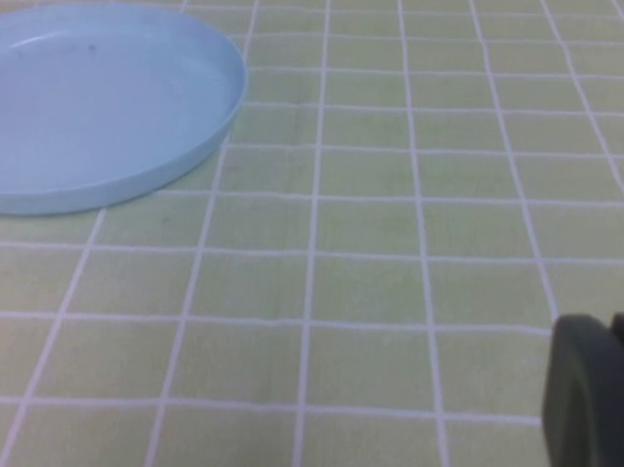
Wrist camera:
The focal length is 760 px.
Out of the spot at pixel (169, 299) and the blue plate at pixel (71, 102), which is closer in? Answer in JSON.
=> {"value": "spot at pixel (169, 299)"}
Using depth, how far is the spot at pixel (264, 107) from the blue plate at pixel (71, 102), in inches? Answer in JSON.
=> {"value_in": 4.2}
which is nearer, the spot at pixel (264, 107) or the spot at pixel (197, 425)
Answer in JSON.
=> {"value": "spot at pixel (197, 425)"}
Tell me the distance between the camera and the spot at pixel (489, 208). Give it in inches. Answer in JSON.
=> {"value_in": 14.5}
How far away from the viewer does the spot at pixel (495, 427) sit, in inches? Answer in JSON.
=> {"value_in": 10.8}
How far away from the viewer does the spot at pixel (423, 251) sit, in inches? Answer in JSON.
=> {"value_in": 13.6}
